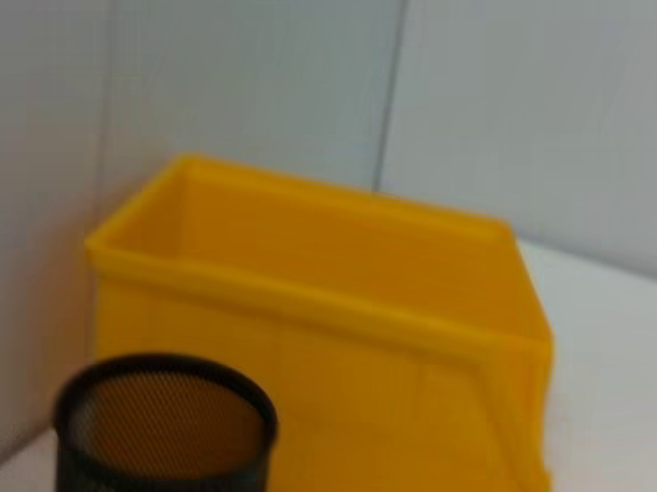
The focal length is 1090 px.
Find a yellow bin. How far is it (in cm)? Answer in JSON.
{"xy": [386, 320], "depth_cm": 45.9}
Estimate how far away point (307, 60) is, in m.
0.754
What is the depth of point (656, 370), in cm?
70.2
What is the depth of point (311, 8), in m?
0.739
